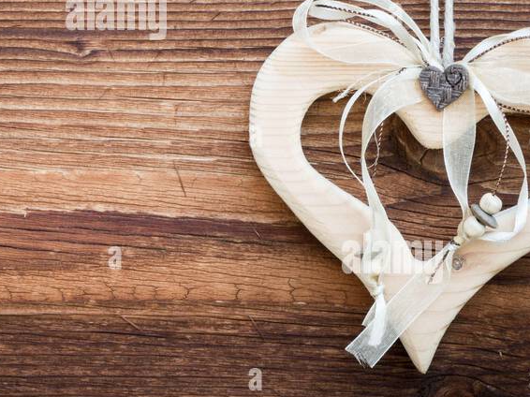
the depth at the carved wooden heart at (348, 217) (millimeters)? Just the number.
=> 359
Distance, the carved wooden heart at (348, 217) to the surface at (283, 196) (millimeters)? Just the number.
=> 22
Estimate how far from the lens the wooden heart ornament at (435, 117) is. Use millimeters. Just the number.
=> 359
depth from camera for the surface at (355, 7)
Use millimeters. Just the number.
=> 359
